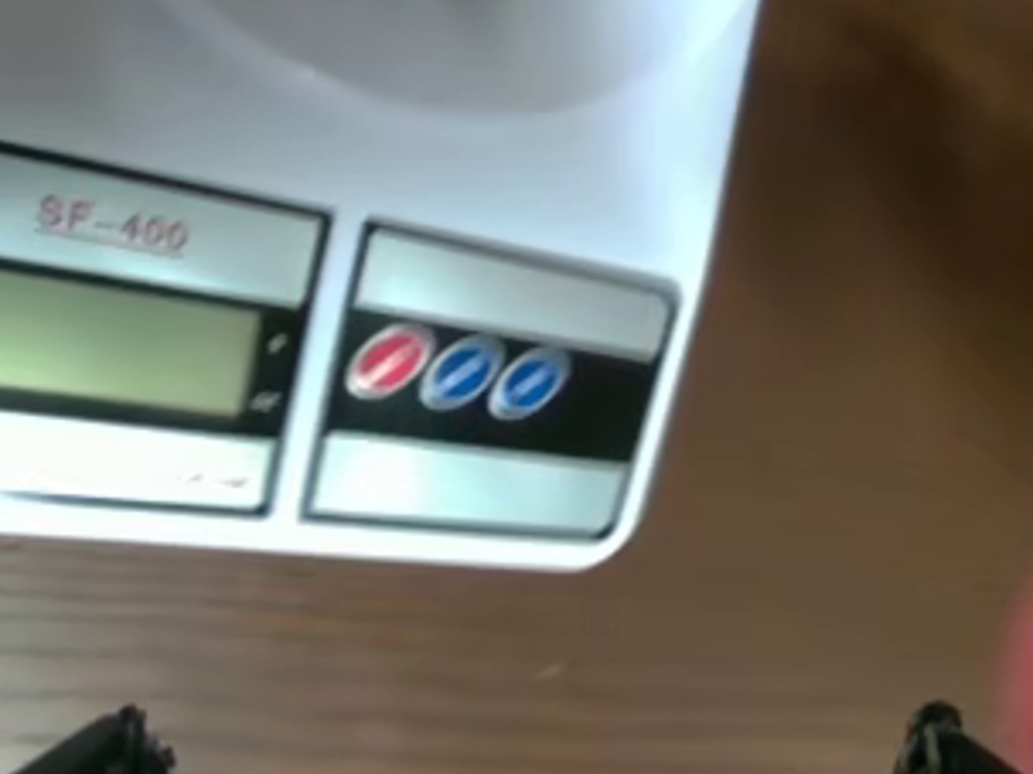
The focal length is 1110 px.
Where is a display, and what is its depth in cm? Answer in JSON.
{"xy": [5, 329], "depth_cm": 17.0}
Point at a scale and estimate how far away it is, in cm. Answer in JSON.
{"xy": [277, 155], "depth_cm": 18.1}
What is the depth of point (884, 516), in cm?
29.2
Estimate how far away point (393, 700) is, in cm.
23.2
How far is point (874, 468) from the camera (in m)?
0.288
